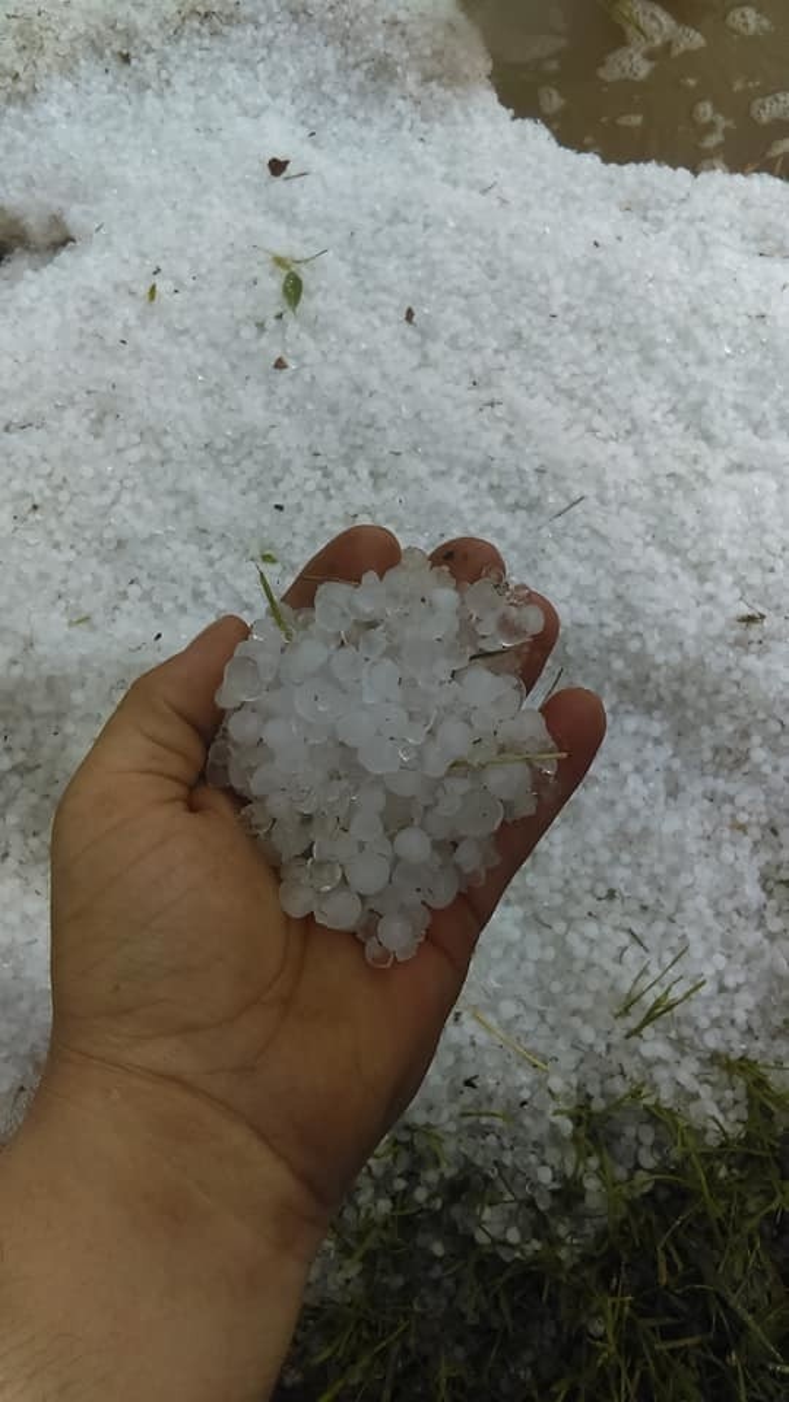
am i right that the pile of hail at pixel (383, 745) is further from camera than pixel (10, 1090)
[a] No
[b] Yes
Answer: [a] No
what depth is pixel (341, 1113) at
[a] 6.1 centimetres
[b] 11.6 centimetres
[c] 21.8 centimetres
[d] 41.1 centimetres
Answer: [d] 41.1 centimetres
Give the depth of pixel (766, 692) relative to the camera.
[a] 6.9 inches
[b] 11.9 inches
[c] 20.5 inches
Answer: [c] 20.5 inches
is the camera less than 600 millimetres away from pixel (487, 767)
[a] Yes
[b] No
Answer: [a] Yes
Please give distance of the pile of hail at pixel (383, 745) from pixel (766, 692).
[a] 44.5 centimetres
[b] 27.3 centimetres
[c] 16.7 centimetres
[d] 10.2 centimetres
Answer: [c] 16.7 centimetres
